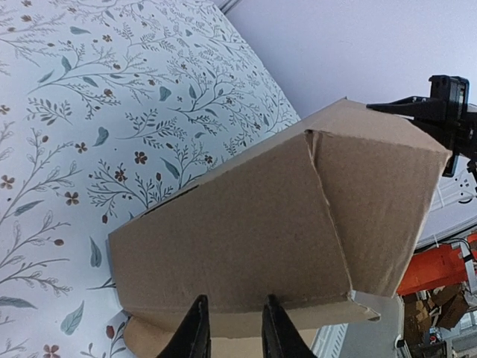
The z-distance from the camera to the box at pixel 310,218 is nine centimetres.
Measured from the fingertips, the flower-patterned table cover at pixel 130,96 is twenty-nine centimetres away.
To reach the box at pixel 310,218, the hand has to go right.
The vertical component of the box at pixel 310,218's offset from the gripper axis, in the wrist image, is three centimetres up.
